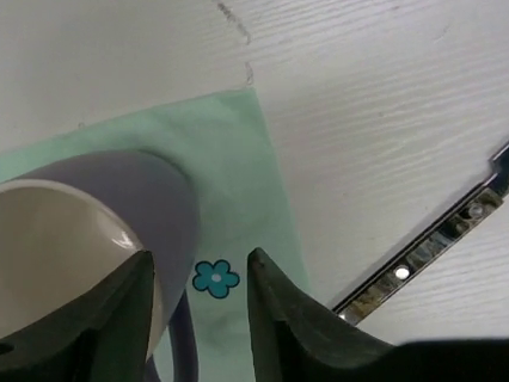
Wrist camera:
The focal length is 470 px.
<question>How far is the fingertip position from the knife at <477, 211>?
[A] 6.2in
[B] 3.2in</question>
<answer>[A]</answer>
